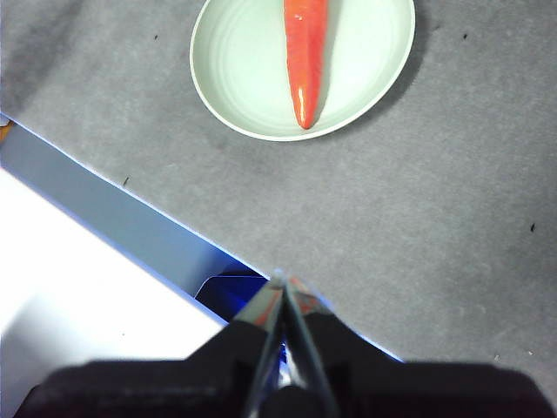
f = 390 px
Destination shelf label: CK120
how about the spot at pixel (345, 43), is it farther than 600 millimetres from the camera No.
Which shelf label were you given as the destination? Shelf label CK120
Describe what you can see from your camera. A pale green round dish holding a long red vegetable-like item sits on a grey, speckled surface. A blue-grey strip and a very bright white area run diagonally across the lower left, with a dark blue object near the strip. Dark, blurry gripper parts fill the bottom edge.
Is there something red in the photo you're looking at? Yes, there is a red, tapered item that looks like a pepper or carrot.
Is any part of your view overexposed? Yes, the white area at the lower left is so bright that it looks washed out.
nearer the camera? the spot at pixel (303, 252) or the plate at (244, 78) The spot at pixel (303, 252).
Which is closer to where the photo was taken from, the spot at pixel (202, 381) or the spot at pixel (137, 43)? The spot at pixel (202, 381).
